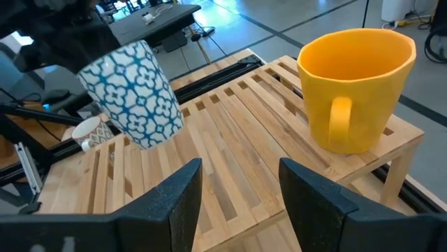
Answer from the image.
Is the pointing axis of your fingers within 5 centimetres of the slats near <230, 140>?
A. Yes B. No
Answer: B.
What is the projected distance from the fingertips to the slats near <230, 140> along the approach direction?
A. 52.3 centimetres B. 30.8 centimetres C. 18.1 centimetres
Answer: C.
